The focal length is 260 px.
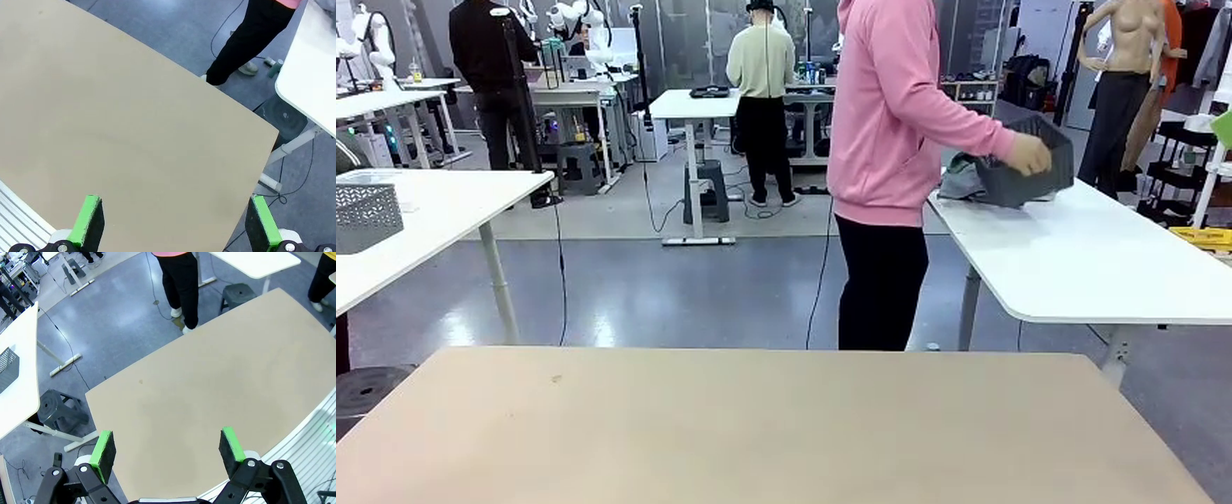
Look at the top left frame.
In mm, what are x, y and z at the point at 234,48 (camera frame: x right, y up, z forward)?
(382, 451, 1413)

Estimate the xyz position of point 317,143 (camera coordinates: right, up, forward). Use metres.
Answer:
(1.198, -0.140, 1.838)

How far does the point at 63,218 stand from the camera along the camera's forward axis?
574 mm

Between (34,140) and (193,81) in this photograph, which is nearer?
(34,140)

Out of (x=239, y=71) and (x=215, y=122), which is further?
(x=239, y=71)

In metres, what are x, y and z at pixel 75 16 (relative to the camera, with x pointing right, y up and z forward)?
(-0.337, 0.396, 0.834)

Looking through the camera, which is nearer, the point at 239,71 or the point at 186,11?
the point at 239,71

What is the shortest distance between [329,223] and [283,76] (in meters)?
1.398

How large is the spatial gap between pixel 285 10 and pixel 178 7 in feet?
4.323

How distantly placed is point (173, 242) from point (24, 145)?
0.469m

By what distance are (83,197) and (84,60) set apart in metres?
0.417

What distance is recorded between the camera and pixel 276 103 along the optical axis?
4.538 ft

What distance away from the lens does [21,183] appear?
587 millimetres

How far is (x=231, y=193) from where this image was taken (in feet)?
2.190

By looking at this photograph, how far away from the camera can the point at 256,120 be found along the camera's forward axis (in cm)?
77.5

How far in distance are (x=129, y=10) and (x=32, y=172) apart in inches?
73.26

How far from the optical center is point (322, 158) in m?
1.790

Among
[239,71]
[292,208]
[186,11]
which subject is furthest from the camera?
[186,11]

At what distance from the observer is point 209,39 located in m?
2.075

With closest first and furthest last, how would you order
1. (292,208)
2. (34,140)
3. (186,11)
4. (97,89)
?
1. (34,140)
2. (97,89)
3. (292,208)
4. (186,11)

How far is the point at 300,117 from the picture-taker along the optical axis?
4.504ft

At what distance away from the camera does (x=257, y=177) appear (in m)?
0.698

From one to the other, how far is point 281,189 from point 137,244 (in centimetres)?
136.8
